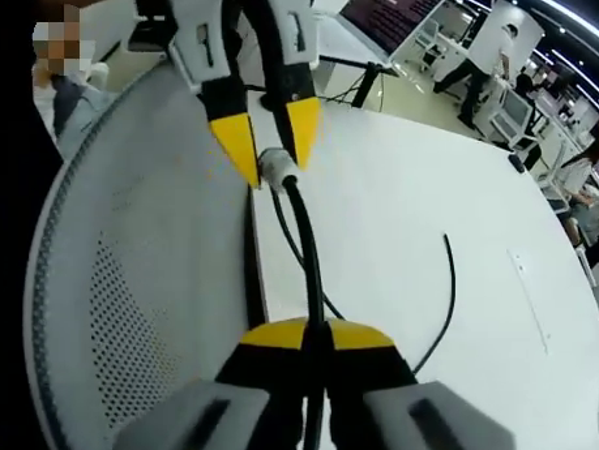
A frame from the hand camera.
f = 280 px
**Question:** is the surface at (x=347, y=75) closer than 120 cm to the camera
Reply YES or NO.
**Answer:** NO

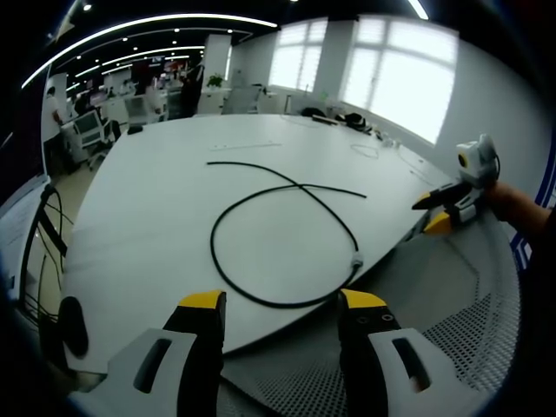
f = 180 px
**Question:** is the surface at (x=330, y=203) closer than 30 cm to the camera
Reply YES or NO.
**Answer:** NO

